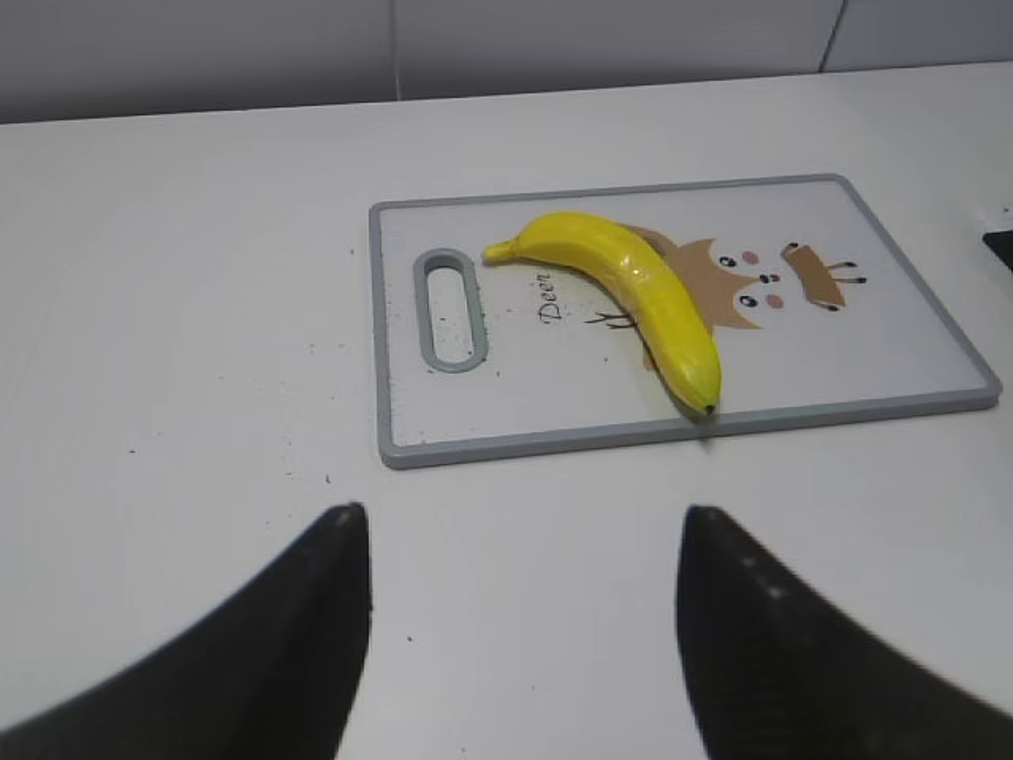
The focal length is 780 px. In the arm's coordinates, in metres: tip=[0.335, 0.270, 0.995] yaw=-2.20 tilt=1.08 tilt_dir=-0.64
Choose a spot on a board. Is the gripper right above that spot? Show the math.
Board: pixel (885, 364)
Where the gripper would land: below the picture
Offset right in the picture ≈ 0.224 m
Offset up in the picture ≈ 0.243 m
Picture right, in the arm's axes = (cos(yaw), sin(yaw)) = (cos(-2.20), sin(-2.20)) = (-0.589, -0.808)
Picture up, in the arm's axes = (-sin(yaw), cos(yaw)) = (0.808, -0.589)
Move = offset right · picture right + offset up · picture up = 0.224 · (-0.589, -0.808) + 0.243 · (0.808, -0.589) = (0.064, -0.324) m
New position = tip + move = (0.335, 0.270) + (0.064, -0.324) = (0.399, -0.054) m
Distance to move = √(0.064² + (-0.324)²) = 0.330 m
Lined up (within 0.02 m)? 0.330 ≥ 0.02, so no
